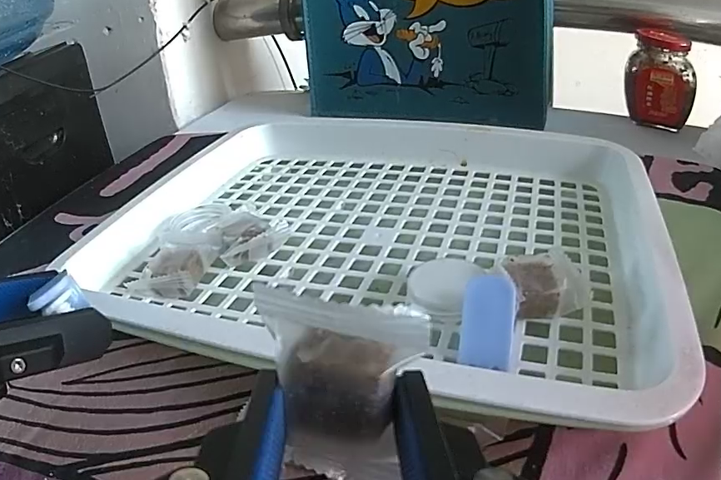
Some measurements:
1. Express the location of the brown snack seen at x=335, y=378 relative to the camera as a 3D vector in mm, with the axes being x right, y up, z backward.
(-1, -28, -110)
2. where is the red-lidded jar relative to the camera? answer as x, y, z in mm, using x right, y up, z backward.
(324, 184, -424)
